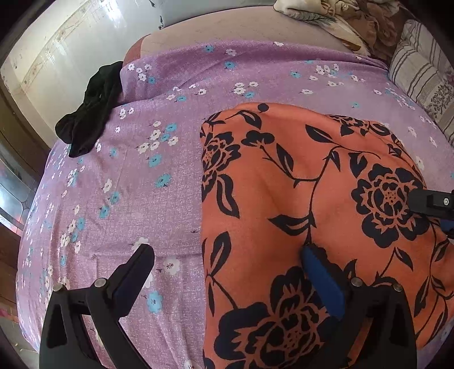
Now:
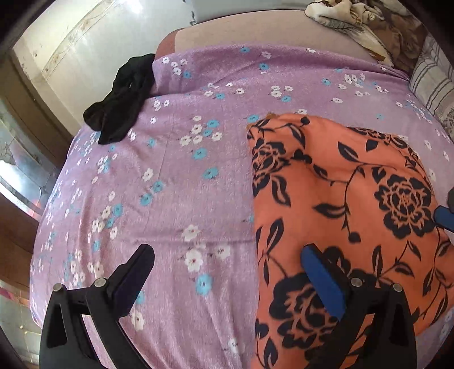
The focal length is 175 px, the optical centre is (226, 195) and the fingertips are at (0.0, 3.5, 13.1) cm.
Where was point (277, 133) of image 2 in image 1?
[227, 124]
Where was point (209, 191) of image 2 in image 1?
[160, 200]
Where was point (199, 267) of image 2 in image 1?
[150, 283]
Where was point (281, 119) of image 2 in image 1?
[236, 110]
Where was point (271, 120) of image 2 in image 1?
[223, 112]
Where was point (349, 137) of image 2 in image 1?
[319, 123]
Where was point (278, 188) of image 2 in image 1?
[223, 192]
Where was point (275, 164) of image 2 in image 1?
[222, 157]
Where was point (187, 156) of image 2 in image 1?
[143, 164]
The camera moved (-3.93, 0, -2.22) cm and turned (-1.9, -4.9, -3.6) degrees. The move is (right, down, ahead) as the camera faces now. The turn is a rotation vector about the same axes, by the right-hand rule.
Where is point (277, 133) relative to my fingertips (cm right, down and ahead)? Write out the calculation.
Match in image 1: (227, 124)
Lens distortion: too large to triangulate
Depth by eye ~ 18.2 cm
Right of the camera ~ 5.7 cm
Down from the camera ~ -7.0 cm
Offset = (right, down, depth) - fingertips = (5.7, -7.0, 18.2) - (0.0, 3.5, 13.1) = (5.7, -10.5, 5.1) cm
Would the fingertips close on that exact spot? no
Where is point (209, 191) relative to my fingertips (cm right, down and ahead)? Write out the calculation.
Match in image 1: (160, 200)
Lens distortion: too large to triangulate
Depth by eye ~ 22.5 cm
Right of the camera = (x - centre x) * depth / focal length = (209 - 226) * 22.5 / 175 = -2.2 cm
Down from the camera = (y - centre y) * depth / focal length = (191 - 195) * 22.5 / 175 = -0.5 cm
Offset = (right, down, depth) - fingertips = (-2.2, -0.5, 22.5) - (0.0, 3.5, 13.1) = (-2.2, -4.0, 9.4) cm
Would the fingertips close on that exact spot? no
